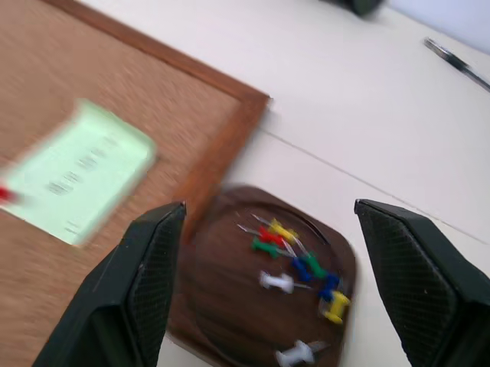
In which horizontal direction must the green note be translated to be centred in the frame? Answer in JSON.
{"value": "right"}

Is the green note thinner than 10 cm across? Answer in JSON.
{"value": true}

Taking the green note as the fixed target, in which direction, right or left, must the pushpin travel within the frame? Answer in JSON.
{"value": "left"}

Pick the dark brown tray at column 225, row 316 as your reference: is the pushpin to the left or to the right in the frame? Answer in JSON.
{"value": "right"}

Going by the picture alone, is the green note up or down from the dark brown tray at column 225, row 316? One word. Answer in JSON.
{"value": "up"}

